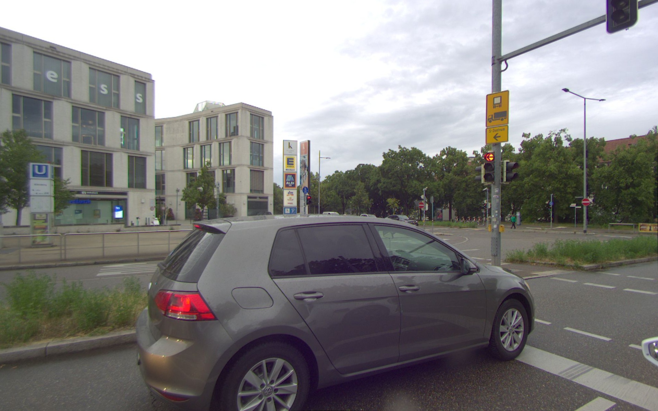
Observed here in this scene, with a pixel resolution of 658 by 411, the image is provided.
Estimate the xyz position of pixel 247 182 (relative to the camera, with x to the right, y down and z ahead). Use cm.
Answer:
(-1224, -357, 4931)

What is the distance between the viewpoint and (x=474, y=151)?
220 ft

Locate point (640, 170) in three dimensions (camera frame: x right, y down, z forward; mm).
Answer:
(39053, -4563, 42670)

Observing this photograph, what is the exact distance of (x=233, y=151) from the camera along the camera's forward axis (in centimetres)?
4858

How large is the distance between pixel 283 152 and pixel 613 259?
32821 millimetres

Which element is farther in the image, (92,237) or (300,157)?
(300,157)

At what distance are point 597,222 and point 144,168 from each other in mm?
54669

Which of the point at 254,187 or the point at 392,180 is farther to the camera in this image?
the point at 392,180

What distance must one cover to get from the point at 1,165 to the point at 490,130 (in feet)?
86.7

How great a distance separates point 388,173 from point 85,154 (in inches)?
2066

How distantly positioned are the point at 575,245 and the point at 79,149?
130 ft

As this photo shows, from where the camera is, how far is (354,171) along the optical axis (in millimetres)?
72925

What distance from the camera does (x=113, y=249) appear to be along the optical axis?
14.0 meters

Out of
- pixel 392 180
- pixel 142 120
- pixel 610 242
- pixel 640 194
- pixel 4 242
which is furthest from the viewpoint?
pixel 392 180

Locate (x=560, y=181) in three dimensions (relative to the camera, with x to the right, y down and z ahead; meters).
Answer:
(31.60, -3.55, 46.61)

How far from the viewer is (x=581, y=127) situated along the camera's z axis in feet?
94.7

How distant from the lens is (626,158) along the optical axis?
4097cm

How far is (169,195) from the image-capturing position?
56.1m

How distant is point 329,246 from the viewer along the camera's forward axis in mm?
3444

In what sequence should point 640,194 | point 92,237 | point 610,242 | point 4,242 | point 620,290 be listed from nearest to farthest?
point 620,290 < point 610,242 < point 4,242 < point 92,237 < point 640,194

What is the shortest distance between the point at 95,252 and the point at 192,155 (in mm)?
43467

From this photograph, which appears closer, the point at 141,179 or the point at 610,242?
the point at 610,242

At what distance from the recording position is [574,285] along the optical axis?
7.11 metres
